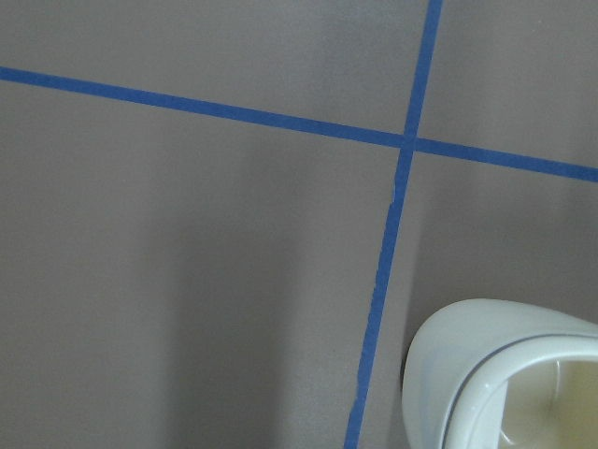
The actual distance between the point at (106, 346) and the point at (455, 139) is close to 0.31 m.
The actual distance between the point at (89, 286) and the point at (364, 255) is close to 0.21 m.
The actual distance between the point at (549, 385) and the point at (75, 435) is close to 0.36 m.
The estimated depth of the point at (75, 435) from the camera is 0.34 m.
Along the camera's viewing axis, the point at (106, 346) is 0.34 m out.
